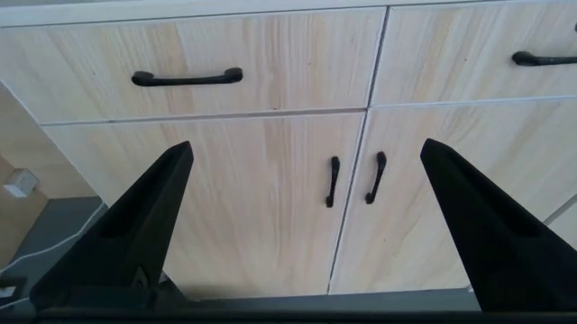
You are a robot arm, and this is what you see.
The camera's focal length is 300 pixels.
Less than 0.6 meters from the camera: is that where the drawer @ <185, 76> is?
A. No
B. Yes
B
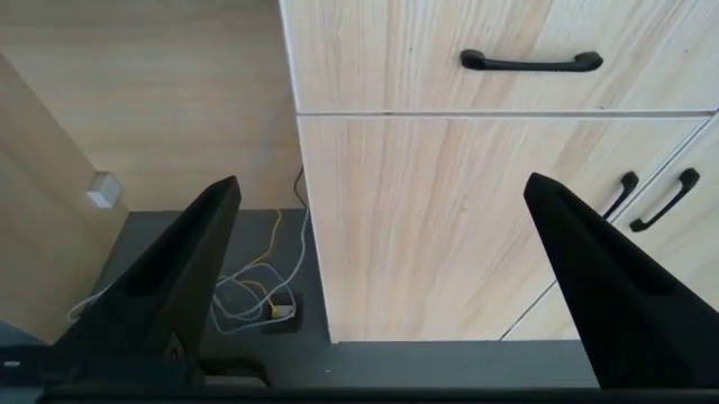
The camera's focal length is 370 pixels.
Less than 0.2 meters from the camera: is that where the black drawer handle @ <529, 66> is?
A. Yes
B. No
B
